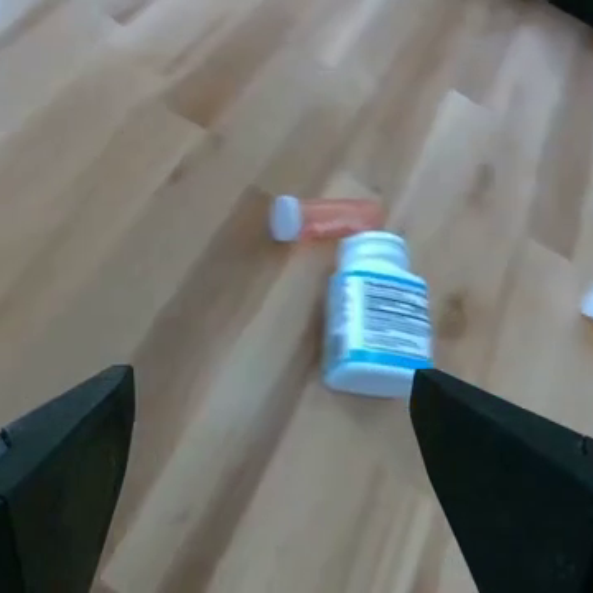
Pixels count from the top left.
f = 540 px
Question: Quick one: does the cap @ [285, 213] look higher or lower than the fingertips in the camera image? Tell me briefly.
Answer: The cap @ [285, 213] is higher in the camera image.

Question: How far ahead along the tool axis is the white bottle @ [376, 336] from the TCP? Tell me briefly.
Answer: I'd say 14.7 cm.

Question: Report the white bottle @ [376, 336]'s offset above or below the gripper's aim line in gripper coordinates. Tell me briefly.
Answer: Shift 5.2 cm down.

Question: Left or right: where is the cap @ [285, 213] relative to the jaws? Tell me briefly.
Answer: My answer: right.

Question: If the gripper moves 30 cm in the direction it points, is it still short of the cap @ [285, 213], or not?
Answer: Nope.

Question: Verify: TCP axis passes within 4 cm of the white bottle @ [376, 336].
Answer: Nope.

